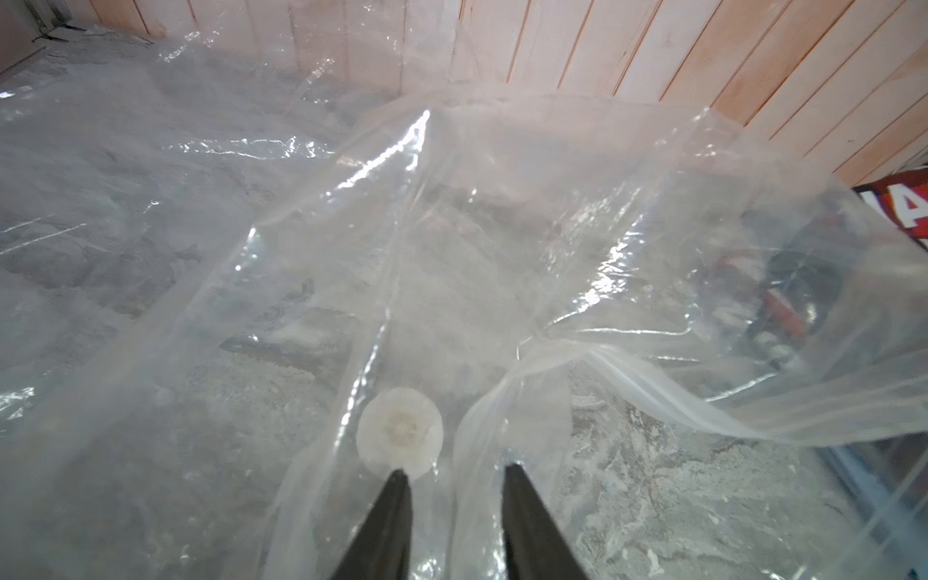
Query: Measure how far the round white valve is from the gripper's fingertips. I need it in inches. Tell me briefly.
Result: Estimated at 5 in.
